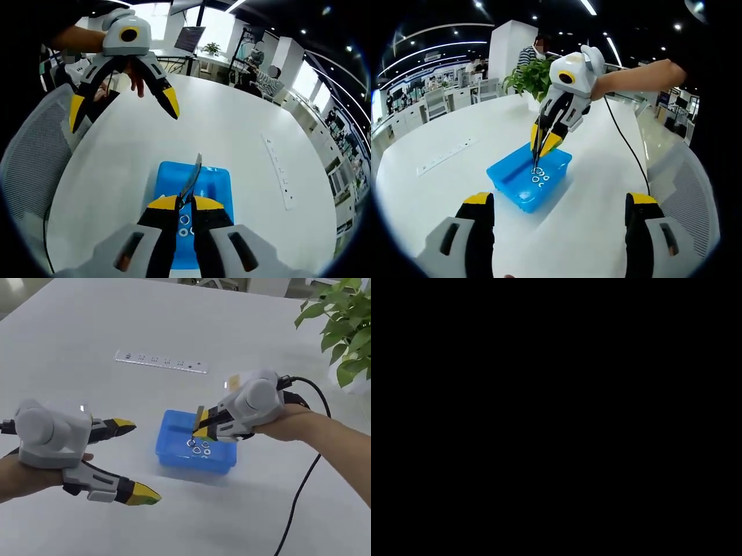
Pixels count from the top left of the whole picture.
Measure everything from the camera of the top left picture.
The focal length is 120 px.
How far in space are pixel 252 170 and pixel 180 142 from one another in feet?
0.671

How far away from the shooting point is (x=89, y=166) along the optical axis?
0.673 ft

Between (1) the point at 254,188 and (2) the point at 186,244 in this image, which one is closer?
(2) the point at 186,244

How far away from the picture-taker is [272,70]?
1.502 m

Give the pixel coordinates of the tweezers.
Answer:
[192, 173]

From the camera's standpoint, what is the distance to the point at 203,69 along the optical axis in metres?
3.081

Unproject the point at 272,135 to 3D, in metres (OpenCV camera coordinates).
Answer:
(0.360, -0.025, 0.424)

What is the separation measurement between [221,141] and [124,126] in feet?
0.897

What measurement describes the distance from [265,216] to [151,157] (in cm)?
29.7

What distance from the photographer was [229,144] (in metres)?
0.333

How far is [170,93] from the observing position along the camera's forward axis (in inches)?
6.77

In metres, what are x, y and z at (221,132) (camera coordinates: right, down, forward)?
(0.107, -0.027, 0.363)

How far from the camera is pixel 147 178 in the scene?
0.732 ft

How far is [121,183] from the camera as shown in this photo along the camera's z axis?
0.203 meters

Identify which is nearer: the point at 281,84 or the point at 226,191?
the point at 226,191

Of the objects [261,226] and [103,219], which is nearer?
[103,219]

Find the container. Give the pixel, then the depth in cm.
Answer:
[168,173], 21.3 cm

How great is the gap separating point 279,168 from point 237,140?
177 mm

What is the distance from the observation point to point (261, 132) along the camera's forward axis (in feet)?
1.365

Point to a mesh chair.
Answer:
(29, 168)
